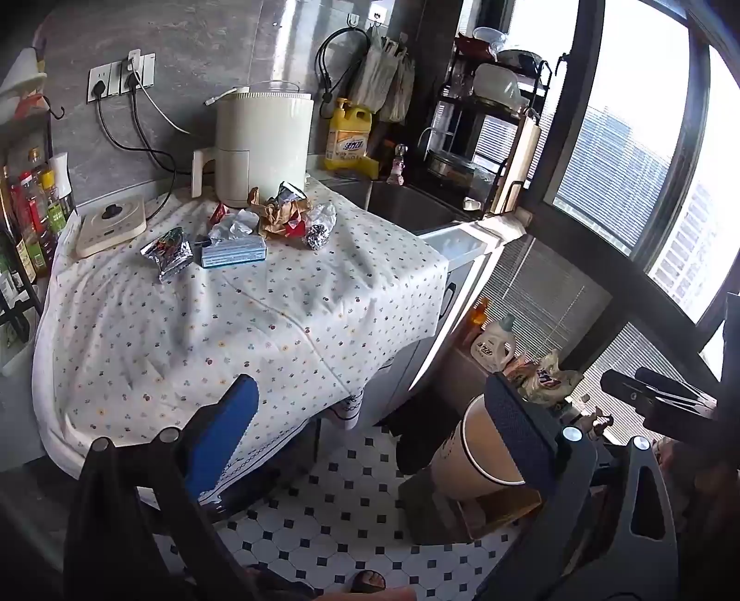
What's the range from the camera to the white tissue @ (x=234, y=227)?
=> 0.423 m
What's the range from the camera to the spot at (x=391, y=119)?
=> 0.830 m
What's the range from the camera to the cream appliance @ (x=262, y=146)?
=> 0.472 m
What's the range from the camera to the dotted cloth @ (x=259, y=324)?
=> 0.327 m
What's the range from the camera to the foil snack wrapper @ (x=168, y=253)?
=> 0.354 m
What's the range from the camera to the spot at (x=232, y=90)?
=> 0.397 m
